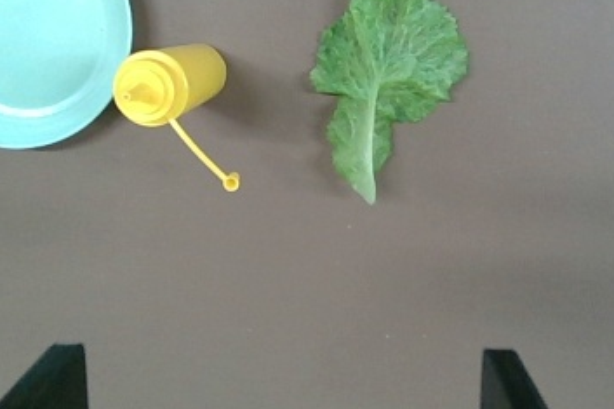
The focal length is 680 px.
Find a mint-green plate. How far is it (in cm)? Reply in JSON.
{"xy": [7, 21], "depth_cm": 54.5}
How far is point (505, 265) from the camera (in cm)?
57.4
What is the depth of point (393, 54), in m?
0.529
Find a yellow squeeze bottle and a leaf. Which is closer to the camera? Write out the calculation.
Yellow squeeze bottle: pixel (159, 82), depth: about 40.3 cm
Leaf: pixel (393, 56), depth: about 52.9 cm
Comparison: 40.3 < 52.9
Answer: yellow squeeze bottle
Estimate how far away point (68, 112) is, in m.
0.548
